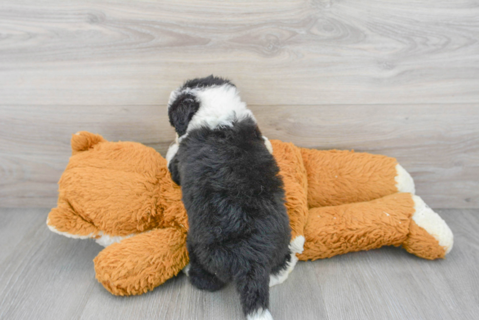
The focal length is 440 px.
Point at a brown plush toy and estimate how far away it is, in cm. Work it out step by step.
Pixel: (158, 213)
Edges: (50, 213), (431, 210)
Size in pixels = √((431 - 50)² + (213 - 210)²) = 381 px
Actual size ≈ 60.0 cm
Distance = focal length × actual size / size in pixels = 440 × 60.0 / 381 = 69.3 cm
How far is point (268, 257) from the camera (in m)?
0.586
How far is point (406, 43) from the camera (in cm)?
73.8
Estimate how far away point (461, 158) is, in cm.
81.2
